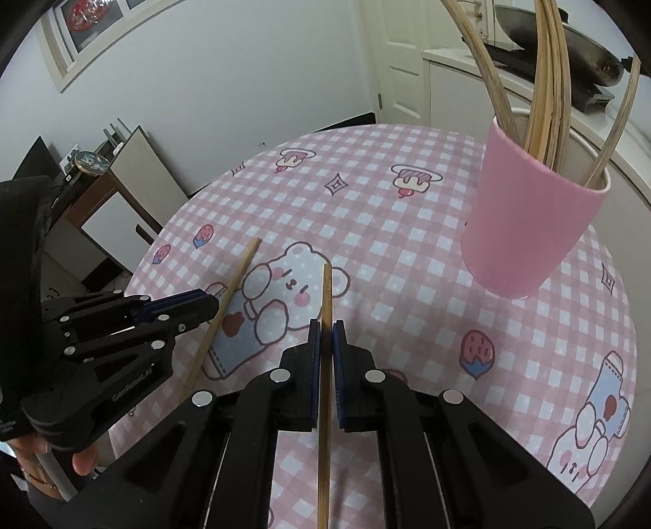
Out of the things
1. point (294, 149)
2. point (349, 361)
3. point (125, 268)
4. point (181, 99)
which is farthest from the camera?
point (181, 99)

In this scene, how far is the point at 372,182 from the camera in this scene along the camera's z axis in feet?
0.77

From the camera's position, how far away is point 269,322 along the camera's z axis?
0.18 metres

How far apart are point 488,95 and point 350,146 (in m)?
0.28

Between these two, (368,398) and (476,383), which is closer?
(368,398)

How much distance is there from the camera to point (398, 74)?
1.03m

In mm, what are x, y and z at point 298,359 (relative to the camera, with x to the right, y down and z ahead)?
(-10, 35, 90)

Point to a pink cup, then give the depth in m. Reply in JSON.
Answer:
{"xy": [529, 227], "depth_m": 0.095}

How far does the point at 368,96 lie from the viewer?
1392 millimetres

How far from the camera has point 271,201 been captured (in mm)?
255

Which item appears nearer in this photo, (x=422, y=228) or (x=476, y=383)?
(x=476, y=383)

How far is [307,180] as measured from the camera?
0.853 feet

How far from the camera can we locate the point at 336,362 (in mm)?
90

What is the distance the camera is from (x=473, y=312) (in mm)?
149

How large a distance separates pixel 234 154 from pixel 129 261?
887 millimetres

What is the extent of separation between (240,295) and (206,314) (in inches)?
1.82

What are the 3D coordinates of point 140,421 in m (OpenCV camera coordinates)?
(-0.167, 0.142, 0.150)

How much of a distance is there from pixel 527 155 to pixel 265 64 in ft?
4.83
